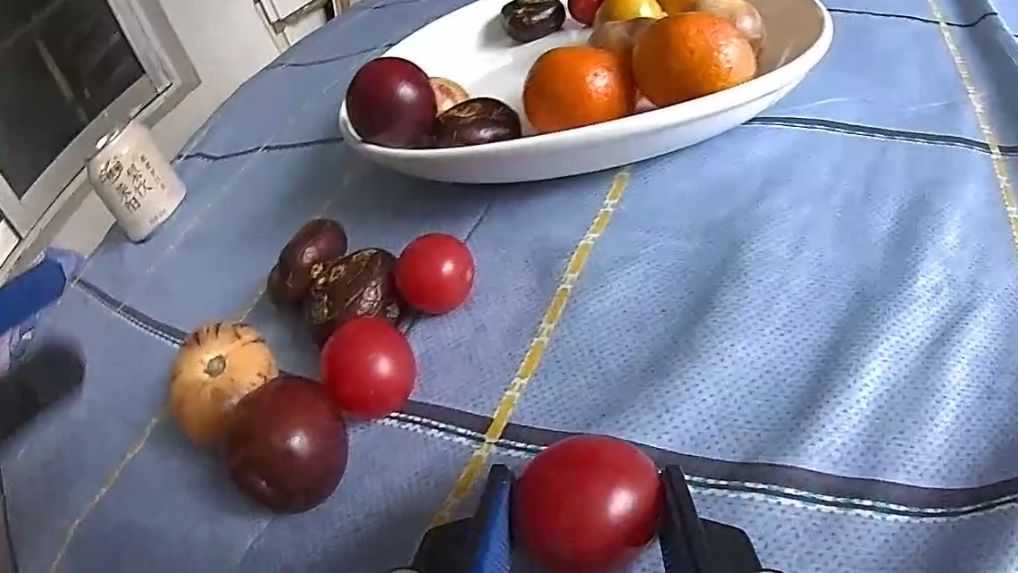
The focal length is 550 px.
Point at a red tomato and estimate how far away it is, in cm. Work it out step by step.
Pixel: (587, 505)
Opposite edges: (530, 552), (645, 454)
Span in pixels = √((645 − 530)² + (552 − 454)²) = 151 px
Actual span ≈ 3.2 cm
Depth = focal length × actual span / span in pixels = 550 × 3.2 / 151 = 11.7 cm
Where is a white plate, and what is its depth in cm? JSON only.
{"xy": [463, 45], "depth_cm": 32.2}
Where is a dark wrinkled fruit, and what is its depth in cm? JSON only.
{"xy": [528, 17], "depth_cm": 30.7}
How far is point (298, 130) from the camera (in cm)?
35.6
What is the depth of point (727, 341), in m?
0.15
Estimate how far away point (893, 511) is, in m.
0.11
